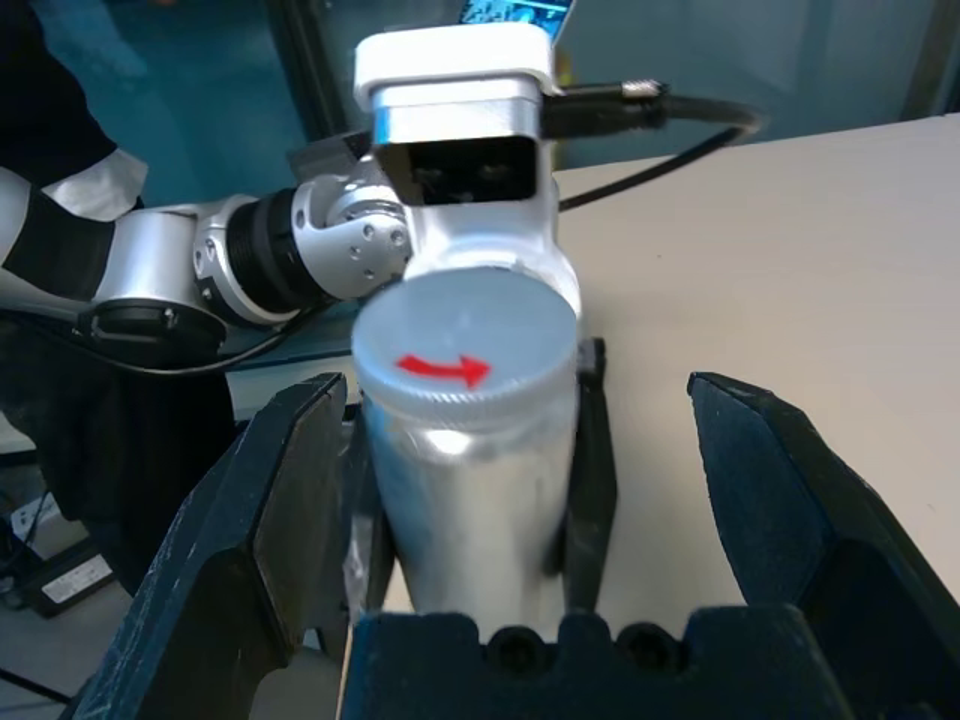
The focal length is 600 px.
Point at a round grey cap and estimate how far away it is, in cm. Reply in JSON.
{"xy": [455, 345], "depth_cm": 12.3}
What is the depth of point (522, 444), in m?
0.121
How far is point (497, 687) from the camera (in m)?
0.055
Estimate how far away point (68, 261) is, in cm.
28.3
